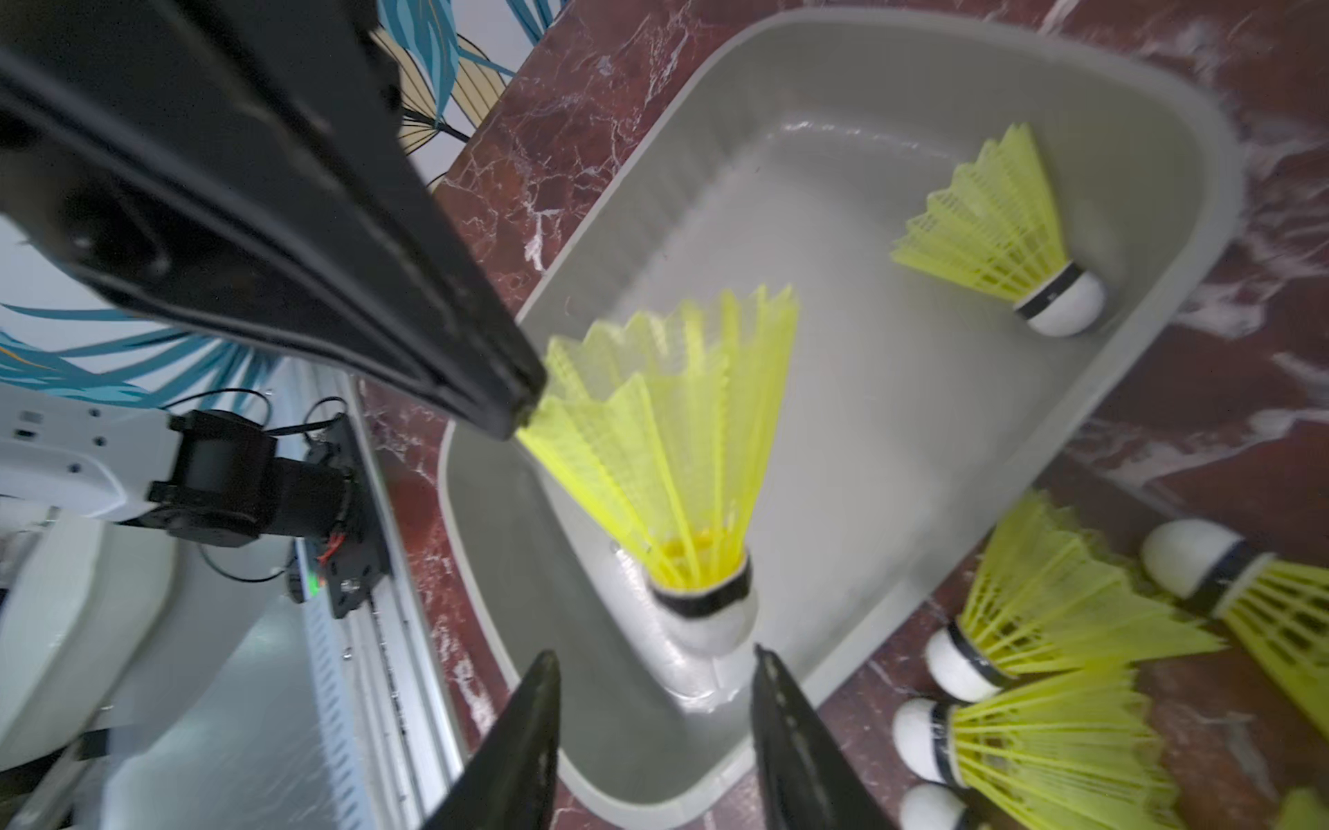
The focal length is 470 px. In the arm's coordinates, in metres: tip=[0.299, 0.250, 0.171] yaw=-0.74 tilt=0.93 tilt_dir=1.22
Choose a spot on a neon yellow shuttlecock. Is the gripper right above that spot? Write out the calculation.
Neon yellow shuttlecock: at (1054, 612)
Spot straight below the gripper: (799, 638)
Gap right in the image ≈ 0.090 m
Gap up in the image ≈ 0.012 m
Image right, in the arm's axes = (cos(yaw), sin(yaw)) = (cos(-0.74), sin(-0.74)) = (0.738, -0.674)
Image up, in the arm's axes = (-sin(yaw), cos(yaw)) = (0.674, 0.738)
Move = gap right × image right + gap up × image up = 0.090 × (0.738, -0.674) + 0.012 × (0.674, 0.738) = (0.075, -0.052) m
Target = tip + move = (0.299, 0.250) + (0.075, -0.052) = (0.374, 0.198) m
Length of the move = √(0.075² + (-0.052)²) = 0.091 m
Lined up (within 0.02 m)? 0.091 ≥ 0.02, so no
